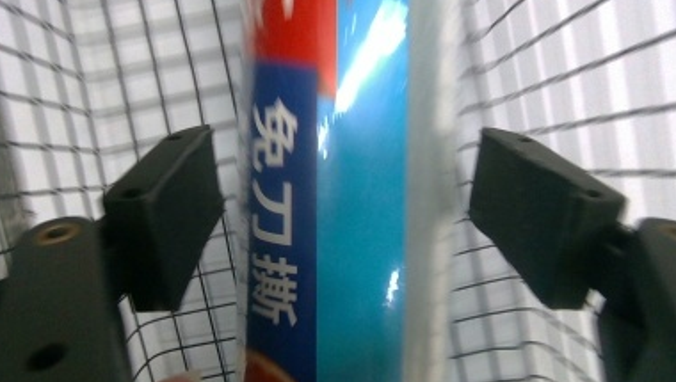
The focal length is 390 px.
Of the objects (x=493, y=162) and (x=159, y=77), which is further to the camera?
(x=159, y=77)

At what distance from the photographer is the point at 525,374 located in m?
0.22

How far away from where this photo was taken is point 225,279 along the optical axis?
0.21 meters

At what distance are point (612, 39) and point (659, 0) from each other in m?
0.03

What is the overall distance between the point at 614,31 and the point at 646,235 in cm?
17.1

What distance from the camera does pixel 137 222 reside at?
2.89 inches

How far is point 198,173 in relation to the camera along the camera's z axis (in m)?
0.09

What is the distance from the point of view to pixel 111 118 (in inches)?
7.98

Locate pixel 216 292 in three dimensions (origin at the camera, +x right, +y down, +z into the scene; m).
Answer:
(-0.067, 0.056, 0.210)

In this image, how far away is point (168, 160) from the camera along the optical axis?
8.5 centimetres

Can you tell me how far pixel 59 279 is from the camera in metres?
0.06

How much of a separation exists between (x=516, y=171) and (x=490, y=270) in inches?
5.29

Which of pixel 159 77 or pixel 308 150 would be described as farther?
pixel 159 77

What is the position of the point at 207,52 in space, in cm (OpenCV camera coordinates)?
(-7.0, -7.5, 20.3)

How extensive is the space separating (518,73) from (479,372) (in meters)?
0.16

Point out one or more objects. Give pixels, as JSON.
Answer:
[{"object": "long blue box", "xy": [365, 196]}]

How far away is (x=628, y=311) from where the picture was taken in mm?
73

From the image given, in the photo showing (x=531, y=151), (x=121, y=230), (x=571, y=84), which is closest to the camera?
(x=121, y=230)
